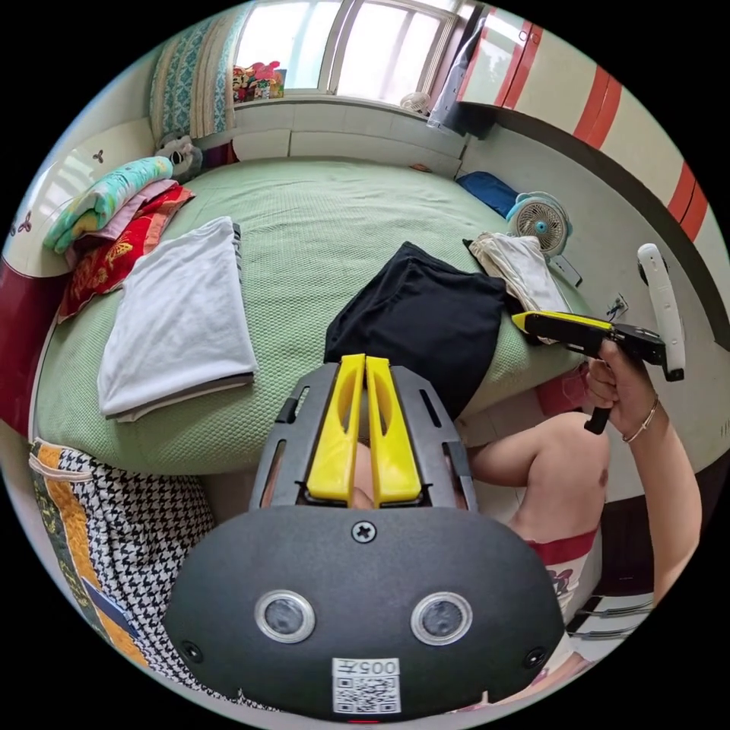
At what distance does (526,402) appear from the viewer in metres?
0.898

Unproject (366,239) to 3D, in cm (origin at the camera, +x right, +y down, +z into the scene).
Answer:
(-0.6, -31.1, 45.4)

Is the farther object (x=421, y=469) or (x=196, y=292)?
(x=196, y=292)

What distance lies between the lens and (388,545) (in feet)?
0.144

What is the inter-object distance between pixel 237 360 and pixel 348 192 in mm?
718

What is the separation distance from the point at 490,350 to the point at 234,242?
1.717ft

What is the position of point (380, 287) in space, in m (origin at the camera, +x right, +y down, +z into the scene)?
(0.021, -0.146, 0.361)

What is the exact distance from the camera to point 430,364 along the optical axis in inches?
12.64

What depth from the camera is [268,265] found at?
354 millimetres

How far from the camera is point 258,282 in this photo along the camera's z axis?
332 millimetres

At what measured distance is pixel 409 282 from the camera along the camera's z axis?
1.280ft

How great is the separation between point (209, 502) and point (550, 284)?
1.167 meters

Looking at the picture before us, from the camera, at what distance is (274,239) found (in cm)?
39.2

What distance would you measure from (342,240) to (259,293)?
23.5cm

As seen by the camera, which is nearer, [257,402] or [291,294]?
[257,402]

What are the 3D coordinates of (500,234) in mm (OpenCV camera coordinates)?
(342, -350, 422)

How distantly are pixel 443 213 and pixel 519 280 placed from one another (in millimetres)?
474

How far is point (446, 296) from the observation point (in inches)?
15.67

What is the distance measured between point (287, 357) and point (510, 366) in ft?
1.359

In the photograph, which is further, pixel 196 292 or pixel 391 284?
pixel 391 284

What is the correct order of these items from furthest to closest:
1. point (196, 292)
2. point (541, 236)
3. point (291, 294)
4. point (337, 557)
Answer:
1. point (541, 236)
2. point (291, 294)
3. point (196, 292)
4. point (337, 557)

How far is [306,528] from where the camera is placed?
4.7 centimetres

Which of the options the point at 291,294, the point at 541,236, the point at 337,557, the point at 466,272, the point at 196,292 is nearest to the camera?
the point at 337,557
